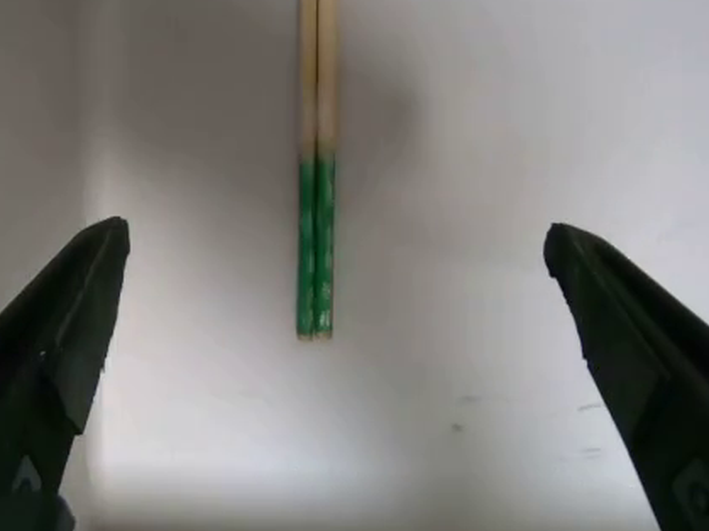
Q: Identify the one closer to the camera: the point at 537,14 or the point at 4,396. Reply in plain English.
A: Comparing how far the point at 537,14 and the point at 4,396 are from the camera, the nearer is the point at 4,396.
Q: Identify the one closer to the camera: the point at 474,472 or the point at 669,313. Reply in plain English.
A: Comparing how far the point at 474,472 and the point at 669,313 are from the camera, the nearer is the point at 669,313.
Q: Based on this photo, what's the distance between the point at 413,38 and the point at 212,159 in millimetres? Reply in plain English.
A: The distance from the point at 413,38 to the point at 212,159 is 94 mm.
Q: Estimate the real-world distance between the point at 669,313 and the point at 537,14. Give it in millimetres. Reply in plain English.
A: The 3D distance between the point at 669,313 and the point at 537,14 comes to 171 mm.
